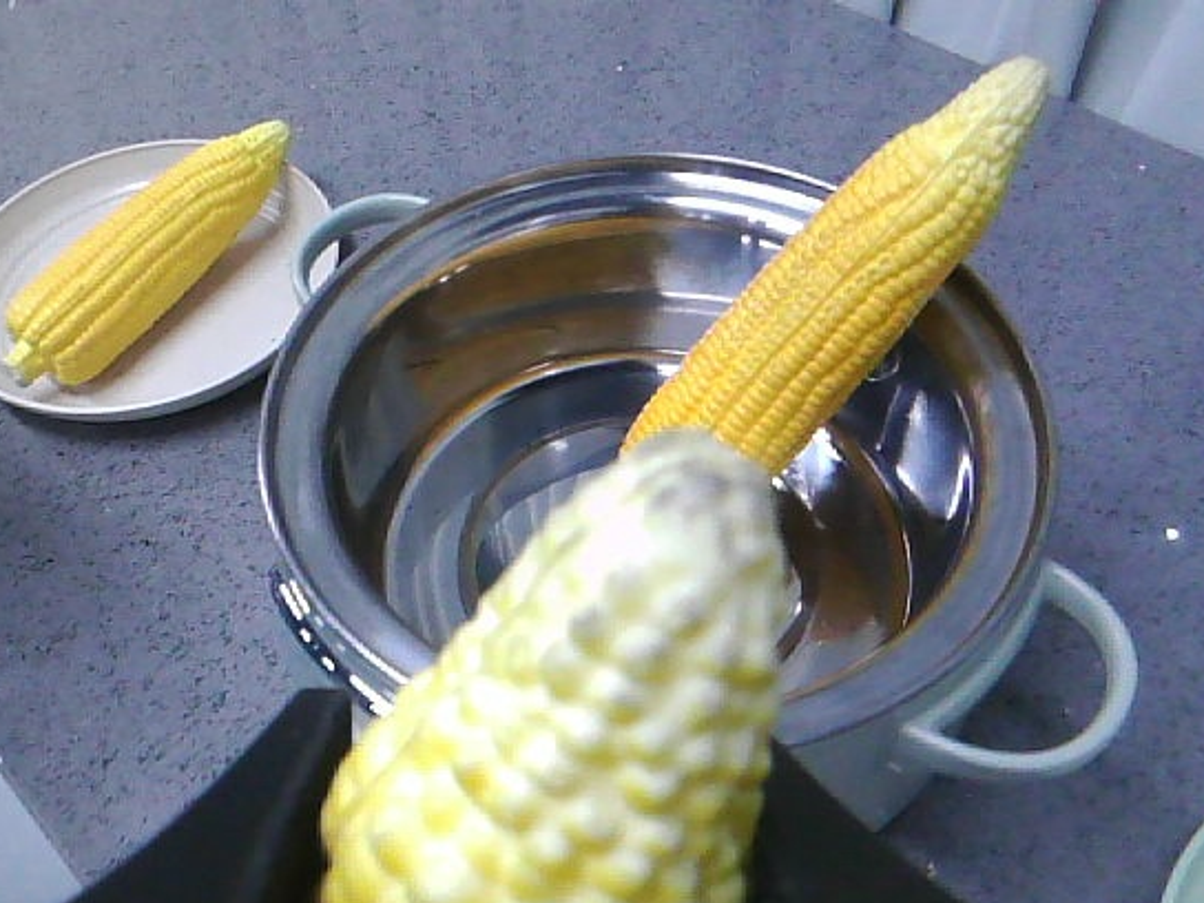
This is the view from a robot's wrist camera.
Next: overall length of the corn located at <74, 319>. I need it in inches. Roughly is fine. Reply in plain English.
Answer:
About 7 in.
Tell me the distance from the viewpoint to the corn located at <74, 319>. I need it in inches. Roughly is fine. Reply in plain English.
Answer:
About 20 in from the camera.
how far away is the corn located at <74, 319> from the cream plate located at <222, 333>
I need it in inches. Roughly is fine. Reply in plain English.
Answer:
I'd say 3 in.
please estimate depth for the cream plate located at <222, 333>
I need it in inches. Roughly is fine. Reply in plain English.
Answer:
That's 21 in.
